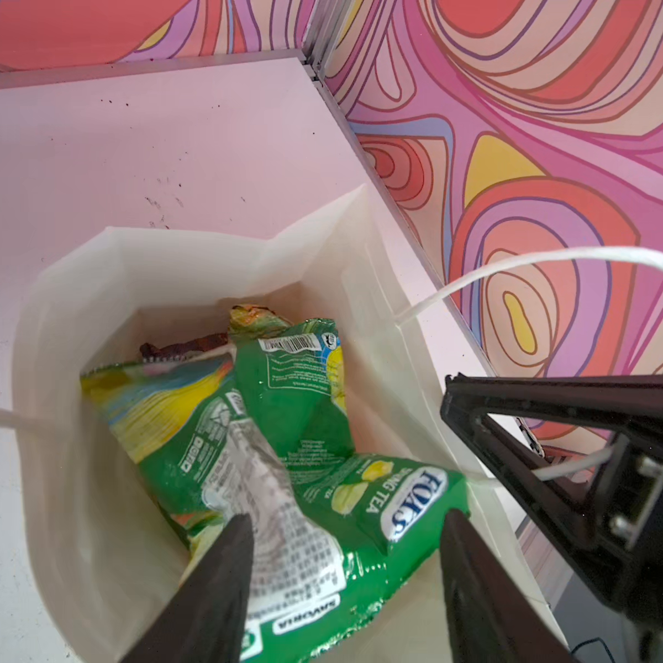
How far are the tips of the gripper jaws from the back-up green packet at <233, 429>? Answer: 7.3 centimetres
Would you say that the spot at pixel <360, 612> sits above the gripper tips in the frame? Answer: no
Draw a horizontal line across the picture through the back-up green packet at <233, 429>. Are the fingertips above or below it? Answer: below
